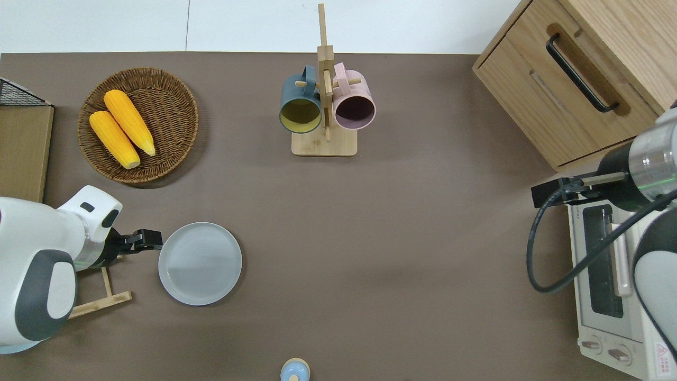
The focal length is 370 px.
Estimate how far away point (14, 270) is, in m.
0.425
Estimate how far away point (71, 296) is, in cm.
48.0
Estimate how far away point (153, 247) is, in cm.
70.2
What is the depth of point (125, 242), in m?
0.642
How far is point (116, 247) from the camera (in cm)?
61.7
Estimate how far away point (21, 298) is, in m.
0.422
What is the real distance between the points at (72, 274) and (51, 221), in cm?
7.4
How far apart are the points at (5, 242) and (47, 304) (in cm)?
8.7
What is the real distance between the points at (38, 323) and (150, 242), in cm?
23.9
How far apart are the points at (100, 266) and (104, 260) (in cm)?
1.9
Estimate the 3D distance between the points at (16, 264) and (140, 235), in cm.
22.3
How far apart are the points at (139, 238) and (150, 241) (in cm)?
2.1
